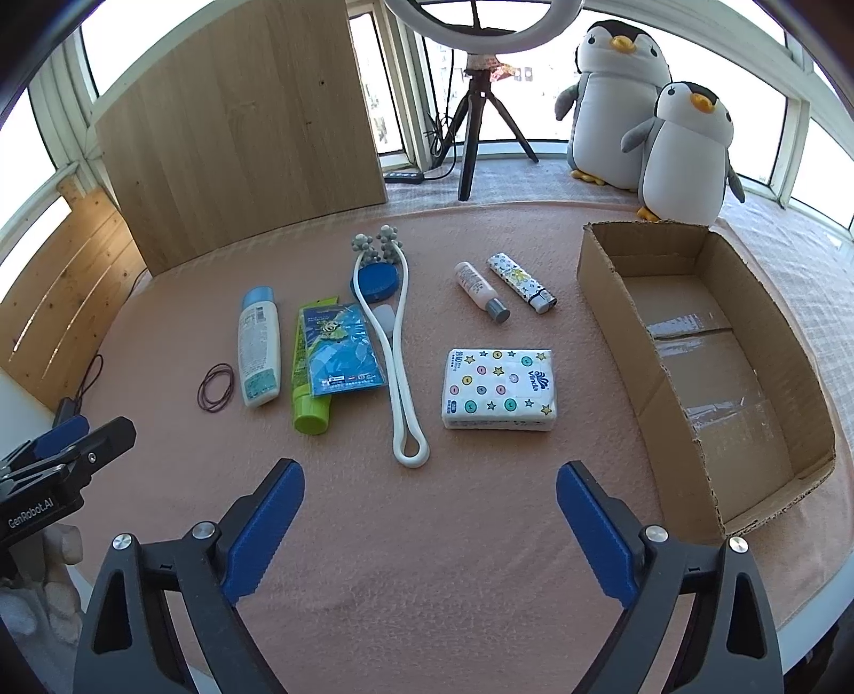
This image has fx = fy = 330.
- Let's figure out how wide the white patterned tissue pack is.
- 7.4 cm.
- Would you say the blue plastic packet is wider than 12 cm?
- No.
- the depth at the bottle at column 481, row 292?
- 27.5 cm.
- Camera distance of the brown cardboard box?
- 26.0 cm.
